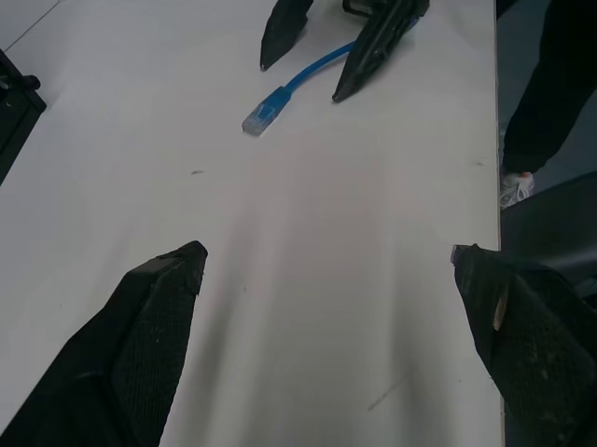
What depth does the camera see the spot at pixel (365, 90) at?
(1) 45.2 centimetres
(2) 22.8 centimetres
2
What depth does the camera see the spot at pixel (218, 235) at?
(1) 39.7 centimetres
(2) 18.9 centimetres
2
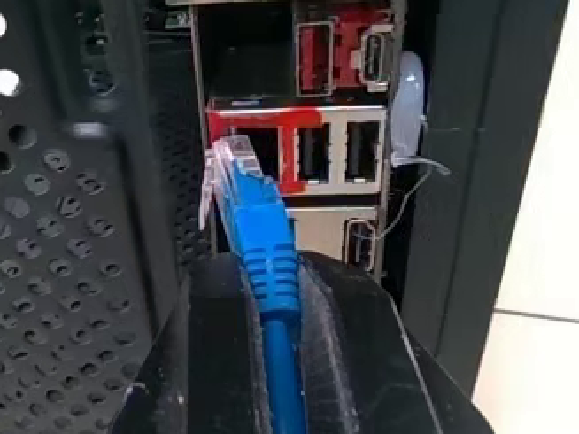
What depth does the camera see the spot at pixel (220, 307) at?
(1) 23.4 centimetres
(2) 13.3 centimetres
(3) 7.5 centimetres
3
What depth does the camera see the spot at pixel (138, 429) at?
(1) 2.9 centimetres
(2) 6.4 centimetres
2
